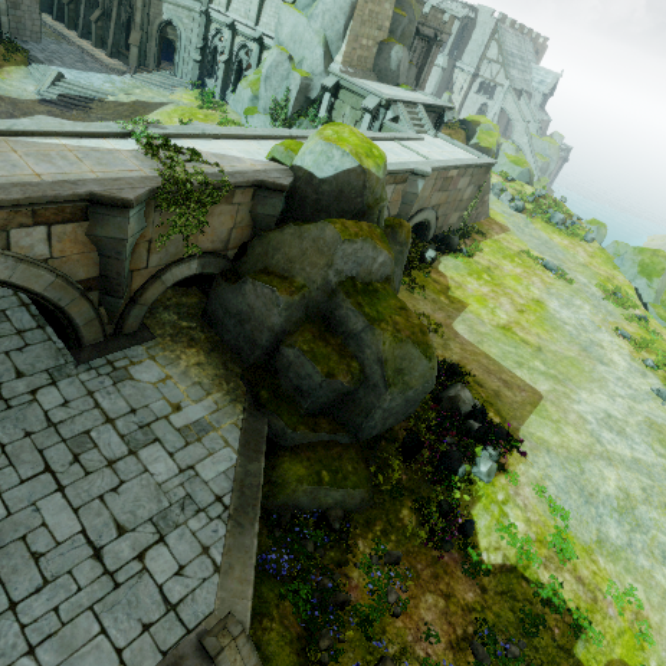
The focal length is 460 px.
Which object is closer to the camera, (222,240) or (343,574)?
(343,574)

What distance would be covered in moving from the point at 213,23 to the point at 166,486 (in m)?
35.8

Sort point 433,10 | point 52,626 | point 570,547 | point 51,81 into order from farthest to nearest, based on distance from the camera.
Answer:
1. point 433,10
2. point 51,81
3. point 570,547
4. point 52,626

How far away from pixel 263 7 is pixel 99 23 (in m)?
16.0

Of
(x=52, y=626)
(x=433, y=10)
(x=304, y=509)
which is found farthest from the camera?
(x=433, y=10)

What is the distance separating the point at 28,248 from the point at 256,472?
7.53 metres

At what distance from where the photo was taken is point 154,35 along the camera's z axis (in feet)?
112

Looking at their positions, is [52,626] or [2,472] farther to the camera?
[2,472]

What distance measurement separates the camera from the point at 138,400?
41.3 ft

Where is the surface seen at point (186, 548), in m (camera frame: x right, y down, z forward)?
(-3.11, 4.53, 10.16)

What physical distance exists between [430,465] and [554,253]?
80.0ft

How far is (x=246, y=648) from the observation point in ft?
30.3

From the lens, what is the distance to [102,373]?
12880 mm

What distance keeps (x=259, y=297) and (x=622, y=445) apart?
14.5 metres

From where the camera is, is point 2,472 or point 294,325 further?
point 294,325

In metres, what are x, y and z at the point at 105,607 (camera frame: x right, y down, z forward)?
(-4.21, 5.05, 8.97)

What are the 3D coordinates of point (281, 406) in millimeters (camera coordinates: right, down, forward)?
(-1497, 2071, 13539)

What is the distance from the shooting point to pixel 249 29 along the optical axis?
3101 centimetres

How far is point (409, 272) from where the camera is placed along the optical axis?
22.7 metres

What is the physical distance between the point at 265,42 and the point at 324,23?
6052 millimetres

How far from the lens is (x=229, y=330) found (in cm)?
1500

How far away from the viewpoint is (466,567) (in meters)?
12.9

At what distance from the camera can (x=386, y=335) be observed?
42.5 ft
